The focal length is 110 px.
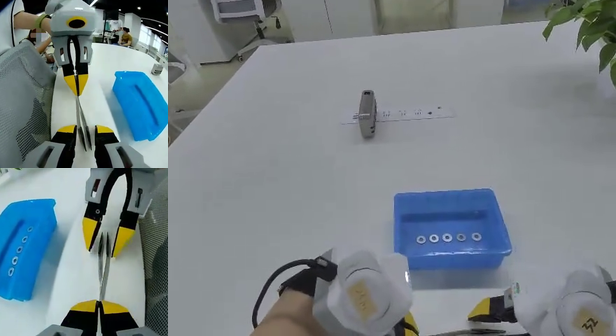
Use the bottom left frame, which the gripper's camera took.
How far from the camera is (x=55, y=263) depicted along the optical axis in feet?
0.549

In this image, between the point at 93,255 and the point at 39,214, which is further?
the point at 39,214

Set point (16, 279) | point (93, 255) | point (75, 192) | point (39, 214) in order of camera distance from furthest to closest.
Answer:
point (75, 192) → point (39, 214) → point (93, 255) → point (16, 279)

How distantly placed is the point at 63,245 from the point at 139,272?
12.9 cm

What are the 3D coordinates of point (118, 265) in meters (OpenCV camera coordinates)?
(0.050, 0.020, 0.158)

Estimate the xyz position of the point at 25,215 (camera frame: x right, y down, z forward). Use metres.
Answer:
(-0.129, -0.075, 0.208)

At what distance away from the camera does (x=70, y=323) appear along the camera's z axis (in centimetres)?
6.5

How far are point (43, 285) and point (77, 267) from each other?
2.29 inches

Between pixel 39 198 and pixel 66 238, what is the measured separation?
0.613ft

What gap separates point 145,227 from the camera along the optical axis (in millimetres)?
215

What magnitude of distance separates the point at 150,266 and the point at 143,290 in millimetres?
68

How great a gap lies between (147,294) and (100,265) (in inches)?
3.87

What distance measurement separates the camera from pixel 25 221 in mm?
217

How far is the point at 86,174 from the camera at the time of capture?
356 millimetres

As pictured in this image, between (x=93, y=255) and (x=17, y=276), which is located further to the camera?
(x=93, y=255)

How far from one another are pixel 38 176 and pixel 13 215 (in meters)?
0.352

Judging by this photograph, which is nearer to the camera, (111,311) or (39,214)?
(111,311)

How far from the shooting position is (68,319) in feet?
0.226

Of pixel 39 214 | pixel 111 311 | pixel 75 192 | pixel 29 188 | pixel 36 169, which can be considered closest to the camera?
pixel 111 311

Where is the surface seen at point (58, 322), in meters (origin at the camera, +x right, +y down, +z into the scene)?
(-0.037, 0.091, 0.122)

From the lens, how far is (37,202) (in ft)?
0.582

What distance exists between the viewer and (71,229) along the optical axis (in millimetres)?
202

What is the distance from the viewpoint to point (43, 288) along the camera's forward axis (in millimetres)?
148
